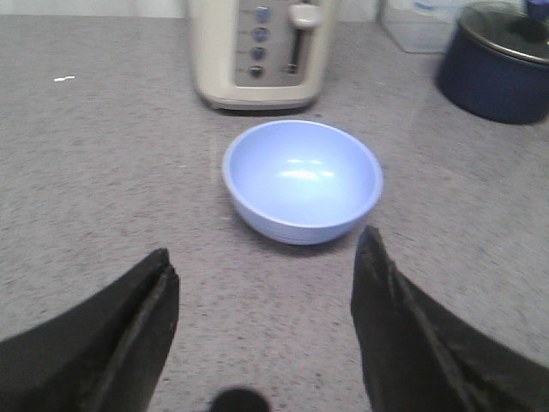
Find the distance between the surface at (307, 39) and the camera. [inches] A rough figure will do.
17 in.

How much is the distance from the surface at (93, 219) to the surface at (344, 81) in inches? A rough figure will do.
15 in.

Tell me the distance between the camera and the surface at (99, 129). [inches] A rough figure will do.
18 in.

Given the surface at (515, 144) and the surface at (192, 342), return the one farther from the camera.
The surface at (515, 144).

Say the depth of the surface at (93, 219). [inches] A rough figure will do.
14 in.

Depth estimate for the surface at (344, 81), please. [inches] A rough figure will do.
23 in.

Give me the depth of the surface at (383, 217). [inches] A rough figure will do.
16 in.

